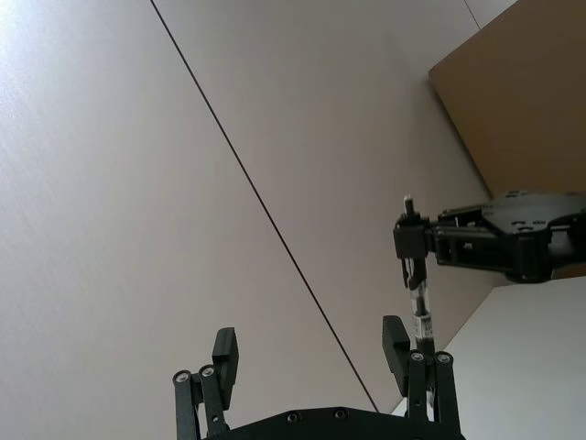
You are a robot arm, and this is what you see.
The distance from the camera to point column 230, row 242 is 53.4 cm.
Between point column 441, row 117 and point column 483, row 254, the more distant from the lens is point column 441, row 117.
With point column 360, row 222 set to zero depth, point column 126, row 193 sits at -18.9 cm.
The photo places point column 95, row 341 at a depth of 41.5 cm.
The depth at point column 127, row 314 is 44.0 cm.
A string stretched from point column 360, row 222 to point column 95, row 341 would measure 45.5 cm.
